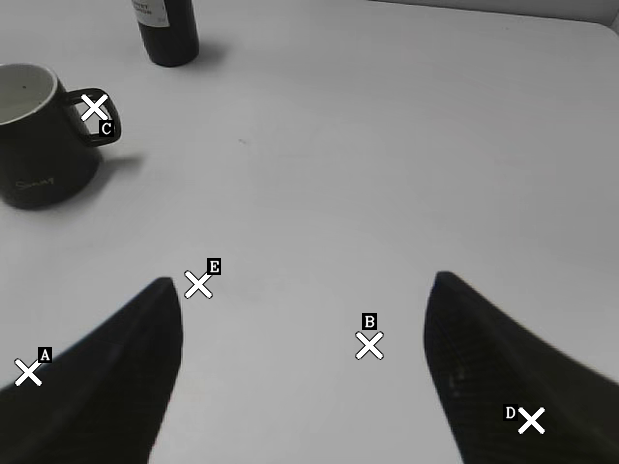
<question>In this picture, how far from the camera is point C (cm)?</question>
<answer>About 47.8 centimeters from the camera.</answer>
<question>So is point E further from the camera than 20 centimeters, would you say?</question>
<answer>yes</answer>
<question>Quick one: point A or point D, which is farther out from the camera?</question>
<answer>Farther: point A</answer>
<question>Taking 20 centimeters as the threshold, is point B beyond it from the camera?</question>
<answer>yes</answer>
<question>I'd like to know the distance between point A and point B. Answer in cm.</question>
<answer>roughly 22.5 centimeters</answer>
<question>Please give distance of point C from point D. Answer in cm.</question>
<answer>49.5 centimeters</answer>
